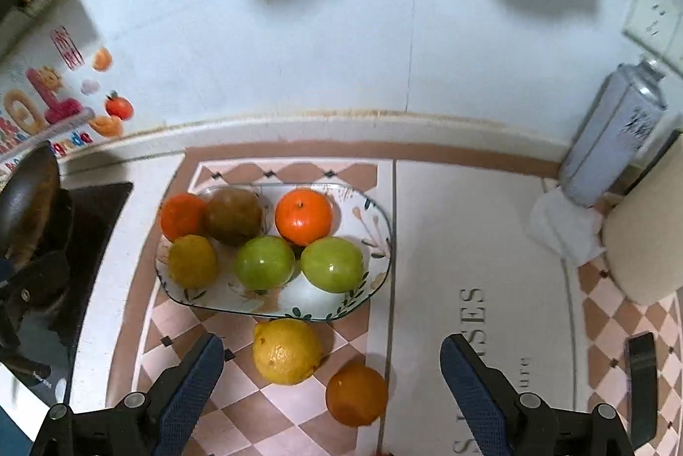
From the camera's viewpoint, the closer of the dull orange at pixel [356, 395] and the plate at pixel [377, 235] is the dull orange.
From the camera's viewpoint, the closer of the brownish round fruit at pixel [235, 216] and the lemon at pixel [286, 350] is the lemon.
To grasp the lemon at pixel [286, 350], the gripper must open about 6.4 centimeters.
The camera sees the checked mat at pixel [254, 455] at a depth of 25.2 centimeters.
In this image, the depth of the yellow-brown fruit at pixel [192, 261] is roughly 29.1 centimeters.
